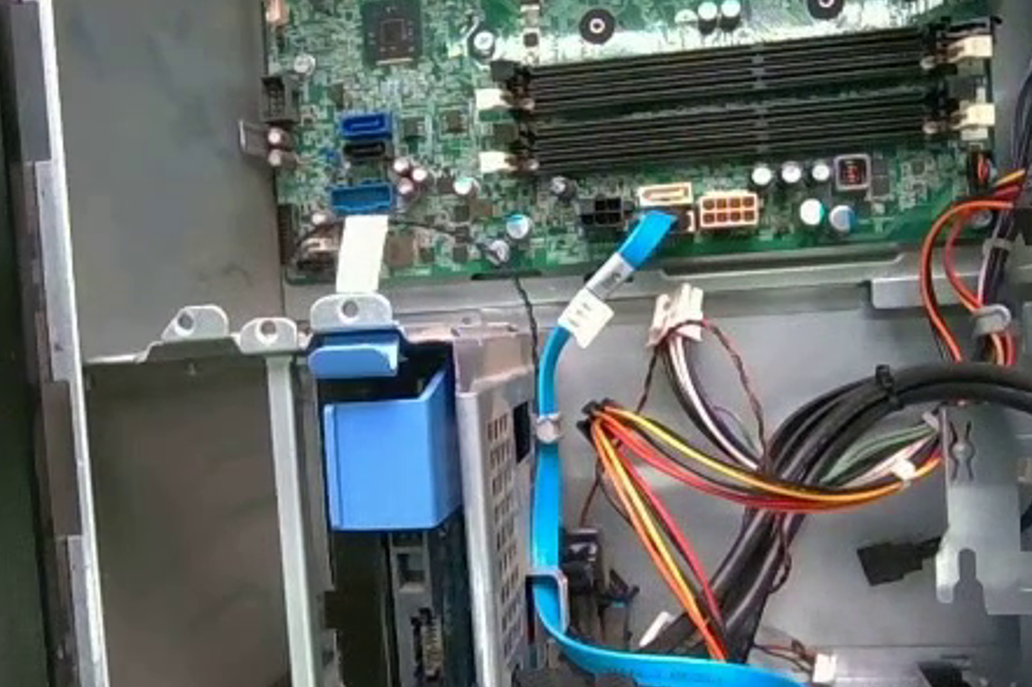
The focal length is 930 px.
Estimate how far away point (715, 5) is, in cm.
30.5
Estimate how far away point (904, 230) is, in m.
0.300
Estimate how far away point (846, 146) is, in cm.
30.0
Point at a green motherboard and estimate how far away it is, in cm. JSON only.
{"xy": [554, 19], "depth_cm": 31.6}
